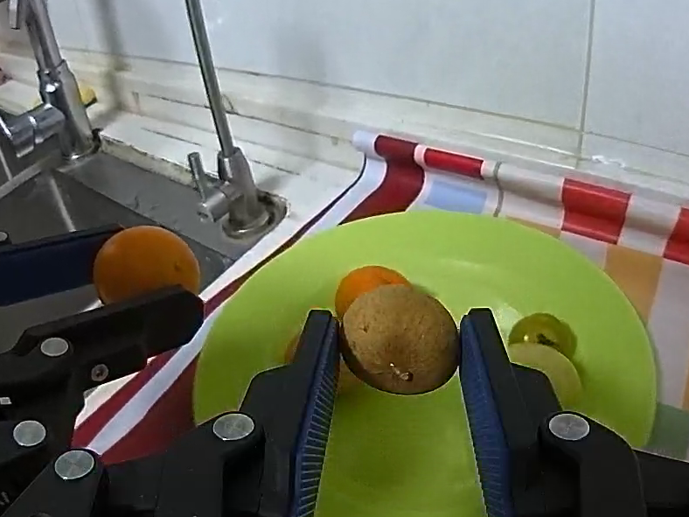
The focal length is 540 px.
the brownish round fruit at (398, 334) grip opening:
2.5 cm
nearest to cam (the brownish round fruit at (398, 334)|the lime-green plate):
The brownish round fruit
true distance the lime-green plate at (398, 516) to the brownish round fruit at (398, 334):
12.5 cm
